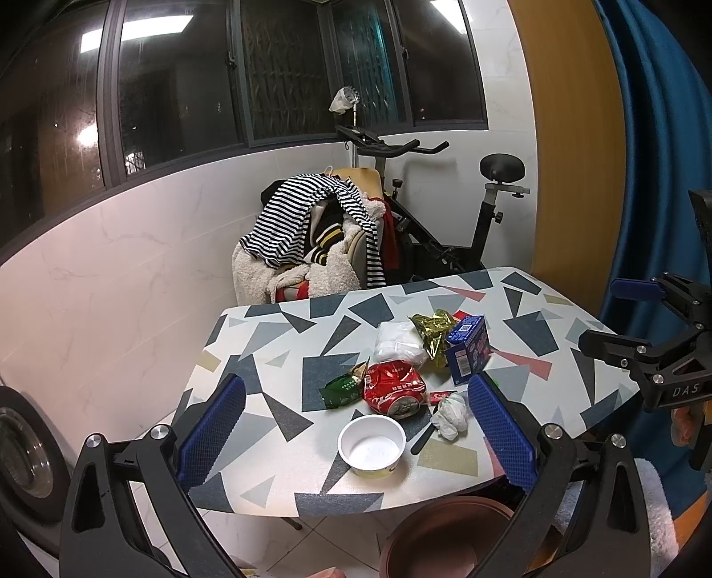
Prompt: Give me the range from the camera to the surface at (285,122). Give it in cm. Round it.
Response: approx. 146 cm

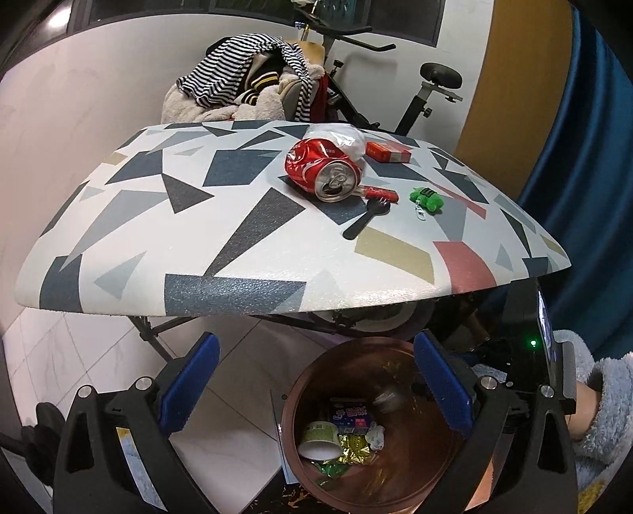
Prompt: Give me the range from the camera to the surface at (448,374). Give it in cm. Round it.
Response: approx. 8 cm

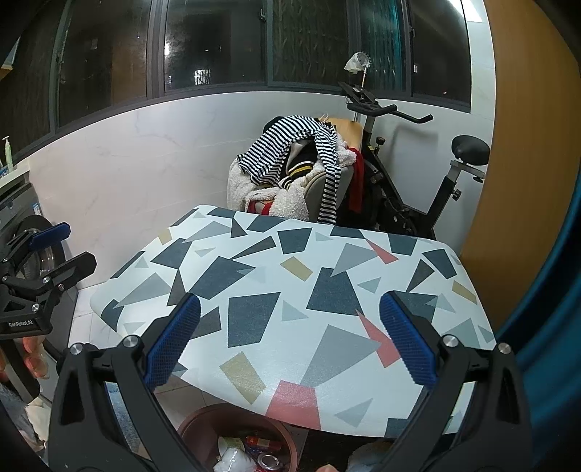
Prompt: Give me the range from the camera to the surface at (297,80). Give it in cm. Round it.
Response: approx. 140 cm

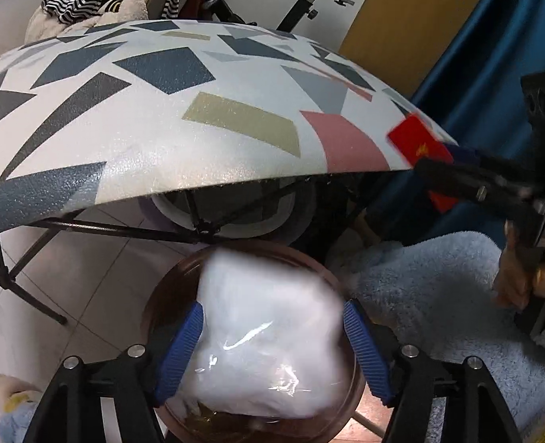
Prompt: Give me the range from the camera to the surface at (118,188). Give it in cm. Round it.
Response: approx. 11 cm

